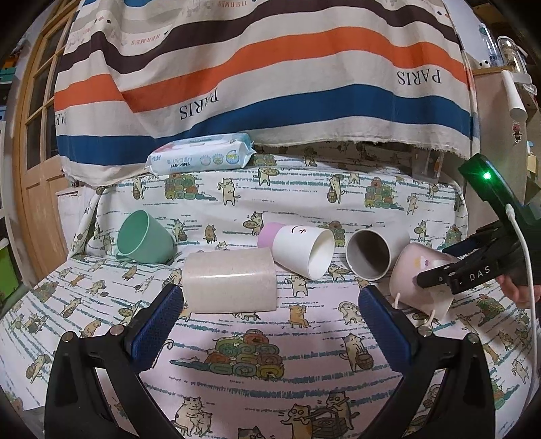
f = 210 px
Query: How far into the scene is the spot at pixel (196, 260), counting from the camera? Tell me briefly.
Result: 23.0 centimeters, roughly.
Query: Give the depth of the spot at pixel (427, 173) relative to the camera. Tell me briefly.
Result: Around 36.4 centimeters.
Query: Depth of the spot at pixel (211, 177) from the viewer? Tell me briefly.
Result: Close to 36.4 centimeters.
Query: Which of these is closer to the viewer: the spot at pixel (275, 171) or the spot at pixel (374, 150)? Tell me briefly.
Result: It looks like the spot at pixel (275, 171) is nearer.
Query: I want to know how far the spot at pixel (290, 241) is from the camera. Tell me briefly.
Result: About 29.7 centimeters from the camera.
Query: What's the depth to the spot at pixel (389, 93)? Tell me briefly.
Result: It's roughly 29.8 centimeters from the lens.
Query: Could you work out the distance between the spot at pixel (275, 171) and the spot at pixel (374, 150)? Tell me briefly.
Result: My estimate is 33.4 centimeters.
